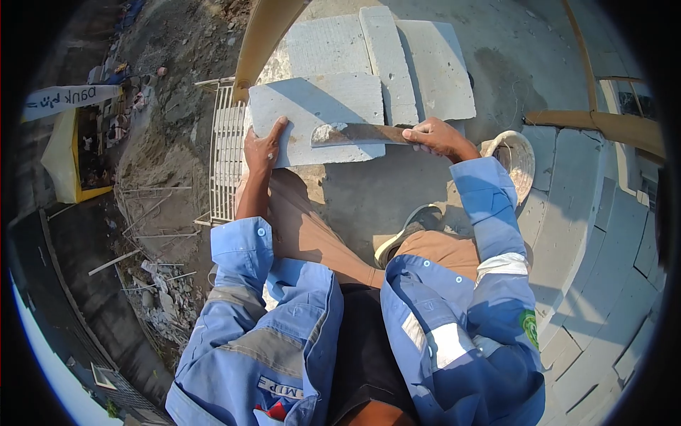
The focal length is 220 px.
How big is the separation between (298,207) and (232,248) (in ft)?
0.633

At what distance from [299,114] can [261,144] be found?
0.103 m

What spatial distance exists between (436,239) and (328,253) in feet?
1.032

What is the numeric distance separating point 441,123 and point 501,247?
26.1 centimetres

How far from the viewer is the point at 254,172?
408mm

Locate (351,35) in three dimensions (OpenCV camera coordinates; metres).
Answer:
(0.030, -0.462, 0.408)

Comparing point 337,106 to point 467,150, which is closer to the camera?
point 467,150

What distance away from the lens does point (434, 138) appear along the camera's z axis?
0.378m

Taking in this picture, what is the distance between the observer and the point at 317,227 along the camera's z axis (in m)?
0.501

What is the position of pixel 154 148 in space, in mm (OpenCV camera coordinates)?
(-3895, -1455, 3187)

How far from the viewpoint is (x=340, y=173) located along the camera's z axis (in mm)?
677

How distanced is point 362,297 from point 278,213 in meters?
0.257

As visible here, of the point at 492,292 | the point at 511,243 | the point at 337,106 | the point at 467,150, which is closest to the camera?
the point at 492,292

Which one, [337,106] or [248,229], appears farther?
[337,106]

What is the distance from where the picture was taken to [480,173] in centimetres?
32.1

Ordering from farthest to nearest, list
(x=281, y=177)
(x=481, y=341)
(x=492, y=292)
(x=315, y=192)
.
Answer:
1. (x=315, y=192)
2. (x=281, y=177)
3. (x=492, y=292)
4. (x=481, y=341)

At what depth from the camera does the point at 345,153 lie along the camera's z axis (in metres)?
0.450

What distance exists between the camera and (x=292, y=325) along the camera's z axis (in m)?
0.245

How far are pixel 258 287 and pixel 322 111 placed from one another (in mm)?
368

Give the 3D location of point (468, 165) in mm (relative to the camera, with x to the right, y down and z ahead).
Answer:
(239, -96, 342)

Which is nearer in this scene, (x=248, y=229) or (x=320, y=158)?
(x=248, y=229)

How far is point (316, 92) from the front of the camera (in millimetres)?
404

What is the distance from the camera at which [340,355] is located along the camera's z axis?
0.226 m
